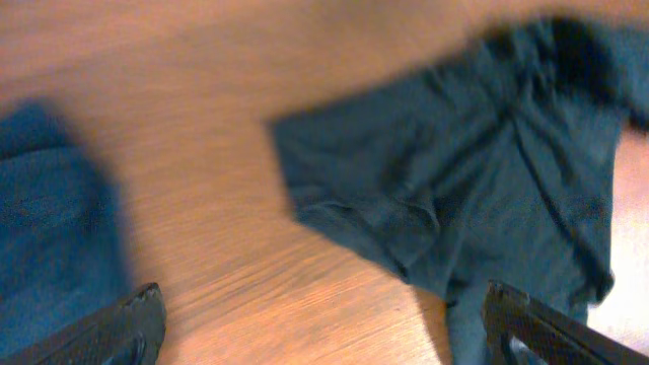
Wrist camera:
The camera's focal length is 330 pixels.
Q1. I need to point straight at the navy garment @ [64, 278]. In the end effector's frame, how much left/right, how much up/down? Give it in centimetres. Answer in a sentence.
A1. The gripper should go 18.9 centimetres to the left and 9.4 centimetres down.

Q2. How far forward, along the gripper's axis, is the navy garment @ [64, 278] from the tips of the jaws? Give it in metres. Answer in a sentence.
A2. Only counting the approach direction, the navy garment @ [64, 278] is forward of the fingertip plane by 0.110 metres.

